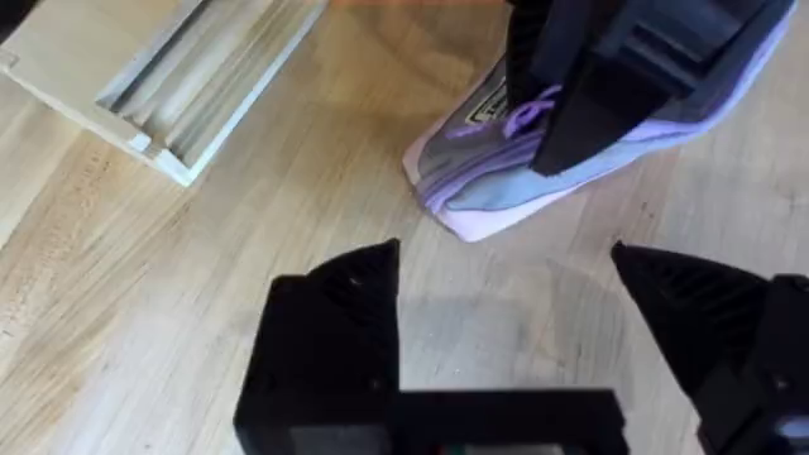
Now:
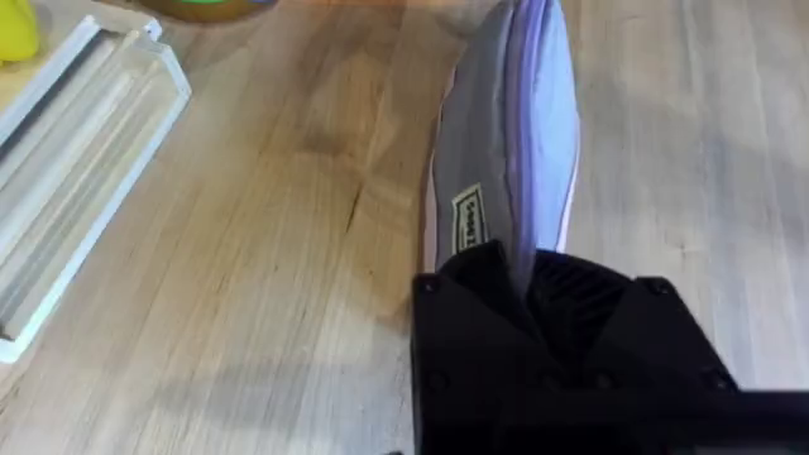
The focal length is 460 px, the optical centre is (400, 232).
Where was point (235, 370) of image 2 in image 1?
[352, 227]
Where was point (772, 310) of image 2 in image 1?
out of view
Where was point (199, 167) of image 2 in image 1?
[341, 52]
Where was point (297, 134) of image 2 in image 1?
[430, 34]
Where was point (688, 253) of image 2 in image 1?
[797, 206]
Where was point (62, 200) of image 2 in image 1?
[232, 62]
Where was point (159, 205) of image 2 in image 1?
[305, 80]
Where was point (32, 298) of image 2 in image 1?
[203, 139]
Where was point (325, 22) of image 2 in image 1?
out of view
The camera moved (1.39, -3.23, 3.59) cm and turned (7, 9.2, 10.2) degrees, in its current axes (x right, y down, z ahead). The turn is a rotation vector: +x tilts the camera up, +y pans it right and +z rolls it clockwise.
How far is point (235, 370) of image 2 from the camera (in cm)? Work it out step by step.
In image 1: (352, 227)
Lens distortion: small
With the camera's turn undone = (352, 227) rotated by (-7, -9.2, -10.2) degrees = (280, 300)
Parallax in y = 300 - 370 = -70 px
Pixels from centre = 300 - 232 = 68 px
Depth = (focal length * move down - pixels from centre * move ahead) / parallax = (460 * (-3.23) - 68 * 3.59) / (-70) = (-1485.8 - 244.12) / (-70) = -1729.92 / (-70) = 24.7 cm
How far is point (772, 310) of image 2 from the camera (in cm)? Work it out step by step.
In image 1: out of view, so can't triangulate
Depth: about 28.7 cm
